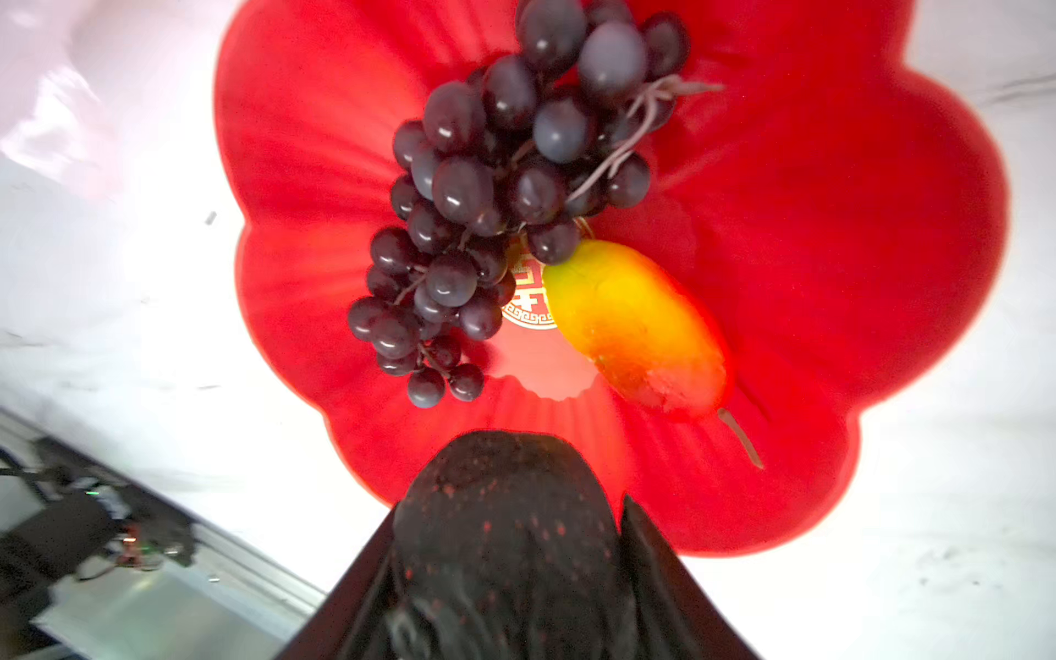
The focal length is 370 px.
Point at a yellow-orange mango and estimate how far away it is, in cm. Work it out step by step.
Pixel: (628, 320)
Edges: (598, 367), (678, 292)
Span in pixels = sqrt((678 - 598)^2 + (367 - 292)^2) = 110 px
True span ≈ 3.7 cm
Distance = focal length * true span / span in pixels = 370 * 3.7 / 110 = 12.4 cm
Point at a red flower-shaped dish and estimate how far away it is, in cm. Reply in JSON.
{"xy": [858, 228], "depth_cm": 10.6}
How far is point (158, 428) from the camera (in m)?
0.32
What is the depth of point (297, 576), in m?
0.34
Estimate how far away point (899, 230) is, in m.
0.10
